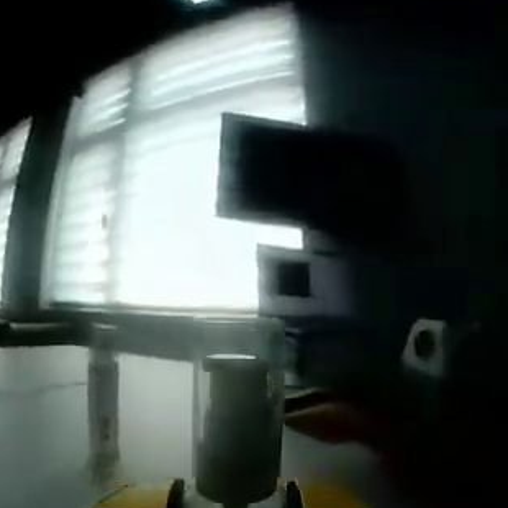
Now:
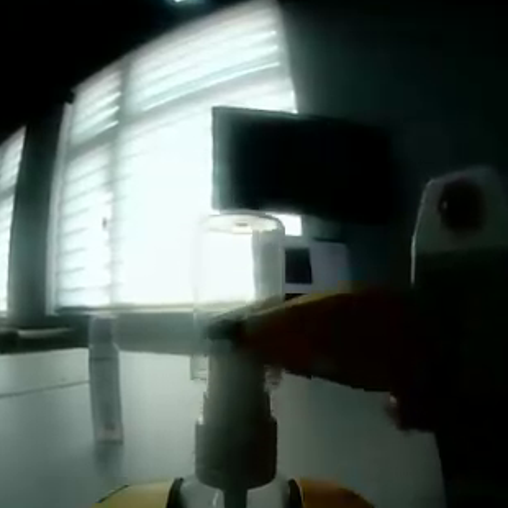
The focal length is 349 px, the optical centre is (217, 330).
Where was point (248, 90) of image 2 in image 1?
[258, 98]
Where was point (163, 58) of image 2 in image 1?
[175, 58]
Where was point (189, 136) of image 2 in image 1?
[197, 140]
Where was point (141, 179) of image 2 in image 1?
[145, 179]
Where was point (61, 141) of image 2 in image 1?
[67, 135]
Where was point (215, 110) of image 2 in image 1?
[224, 116]
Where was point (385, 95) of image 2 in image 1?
[396, 113]
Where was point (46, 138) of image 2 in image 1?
[52, 130]
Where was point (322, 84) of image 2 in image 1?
[333, 97]
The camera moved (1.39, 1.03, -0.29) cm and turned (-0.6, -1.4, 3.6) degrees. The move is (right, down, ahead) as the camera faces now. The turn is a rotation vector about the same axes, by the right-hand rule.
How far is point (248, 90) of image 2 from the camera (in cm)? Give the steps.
Same point in image 1: (258, 98)
Lens distortion: too large to triangulate
Estimated depth ~ 143.7 cm
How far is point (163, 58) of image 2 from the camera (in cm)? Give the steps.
Same point in image 1: (175, 58)
Lens distortion: too large to triangulate
Estimated depth ~ 171.0 cm
